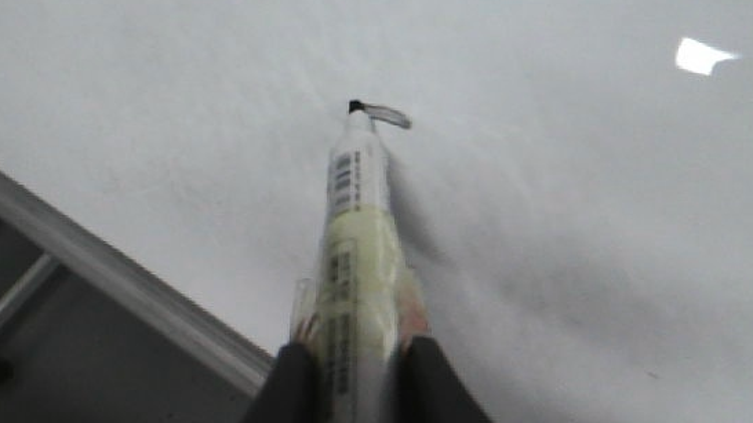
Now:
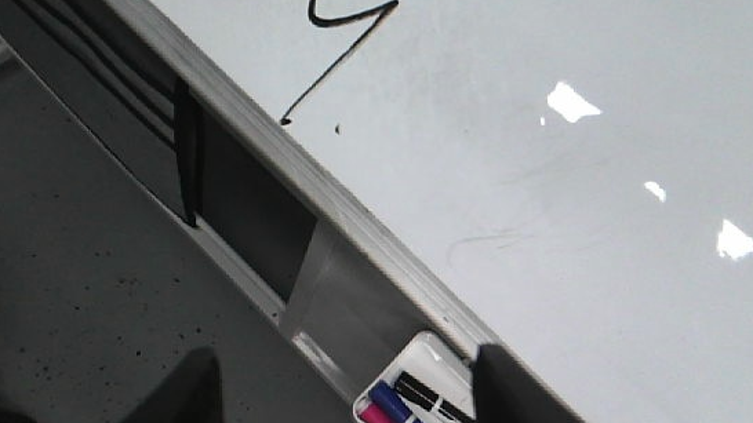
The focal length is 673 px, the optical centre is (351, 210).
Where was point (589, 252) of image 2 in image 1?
out of view
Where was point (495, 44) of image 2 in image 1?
[651, 190]
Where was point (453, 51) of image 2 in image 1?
[564, 218]
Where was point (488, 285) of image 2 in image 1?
out of view
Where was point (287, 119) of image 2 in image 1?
hidden
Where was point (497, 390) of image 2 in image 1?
on the gripper
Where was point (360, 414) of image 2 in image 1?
out of view
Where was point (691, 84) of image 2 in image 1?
out of view
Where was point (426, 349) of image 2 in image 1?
out of view
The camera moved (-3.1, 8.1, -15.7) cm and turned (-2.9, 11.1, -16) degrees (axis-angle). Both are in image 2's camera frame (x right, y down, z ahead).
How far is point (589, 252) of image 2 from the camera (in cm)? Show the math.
Same point in image 1: out of view, so can't triangulate
Depth ≈ 32.3 cm
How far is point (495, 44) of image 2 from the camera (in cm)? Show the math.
Same point in image 1: (651, 190)
Lens distortion: small
Corrected for the turn = (651, 190) rotated by (2.9, -11.1, 16) degrees = (506, 219)
Disparity in y = 219 − 44 = 175 px
Pixels from centre = 219 − 210 = 9 px
Depth = (focal length × move down − pixels from centre × move ahead) ÷ disparity = (673 × 8.1 − 9 × (-15.7)) ÷ 175 = (5451.3 − (-141.3)) ÷ 175 = 5592.6 ÷ 175 = 32.0 cm
